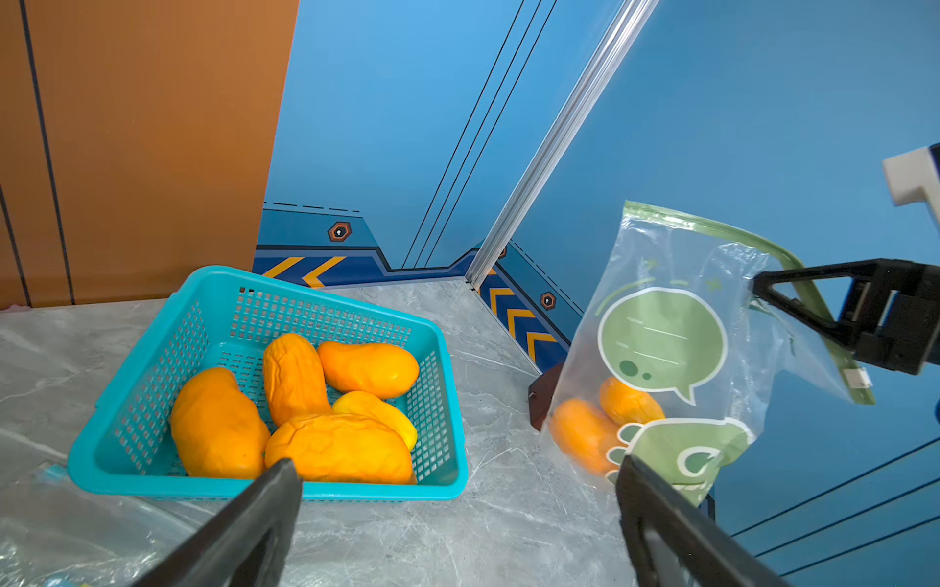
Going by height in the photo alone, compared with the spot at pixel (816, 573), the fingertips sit higher.
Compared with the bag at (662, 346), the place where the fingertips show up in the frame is lower.
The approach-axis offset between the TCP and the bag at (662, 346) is 0.198 metres.
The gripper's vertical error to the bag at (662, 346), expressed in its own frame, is 0.103 metres down.
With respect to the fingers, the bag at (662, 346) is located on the right.
